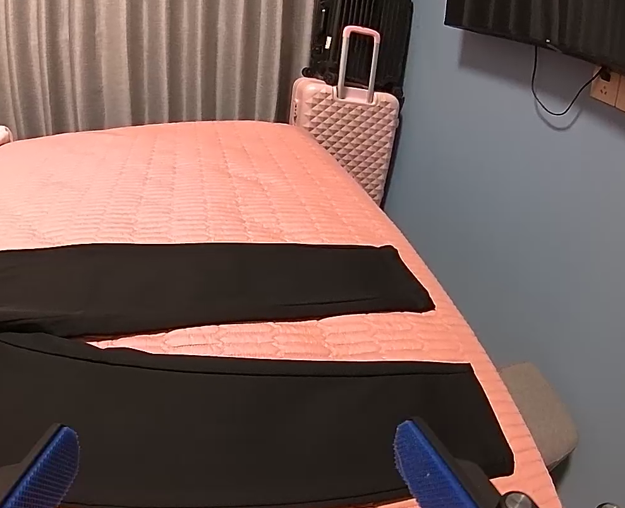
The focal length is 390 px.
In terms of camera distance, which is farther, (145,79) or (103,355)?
(145,79)

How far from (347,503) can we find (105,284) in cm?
46.1

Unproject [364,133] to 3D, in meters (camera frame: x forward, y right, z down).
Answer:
(1.675, 0.246, -0.533)

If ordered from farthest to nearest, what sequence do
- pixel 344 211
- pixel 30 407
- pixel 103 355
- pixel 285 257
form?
1. pixel 344 211
2. pixel 285 257
3. pixel 103 355
4. pixel 30 407

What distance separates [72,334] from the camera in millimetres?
439

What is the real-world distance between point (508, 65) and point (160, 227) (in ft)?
3.602

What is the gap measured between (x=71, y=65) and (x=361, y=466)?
198.9 centimetres

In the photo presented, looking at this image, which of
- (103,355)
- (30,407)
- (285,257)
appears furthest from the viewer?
(285,257)

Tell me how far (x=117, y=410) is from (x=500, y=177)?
1195 millimetres

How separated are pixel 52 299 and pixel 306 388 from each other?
39.7 cm

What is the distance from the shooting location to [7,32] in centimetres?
125.6

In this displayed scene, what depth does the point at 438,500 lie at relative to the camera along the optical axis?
8.3cm

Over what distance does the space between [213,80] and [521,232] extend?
1523mm

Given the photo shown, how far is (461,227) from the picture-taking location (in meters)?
1.335

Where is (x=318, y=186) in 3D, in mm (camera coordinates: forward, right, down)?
(973, 19, -168)

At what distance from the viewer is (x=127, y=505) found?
0.253 m

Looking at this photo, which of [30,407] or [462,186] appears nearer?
[30,407]

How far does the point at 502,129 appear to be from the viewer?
1.086 m

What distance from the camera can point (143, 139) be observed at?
3.902 ft

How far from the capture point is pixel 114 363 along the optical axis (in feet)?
1.234

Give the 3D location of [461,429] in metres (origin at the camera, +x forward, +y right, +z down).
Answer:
(0.416, 0.190, 0.200)

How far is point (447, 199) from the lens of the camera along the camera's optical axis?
140.7cm

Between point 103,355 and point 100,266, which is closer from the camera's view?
point 103,355
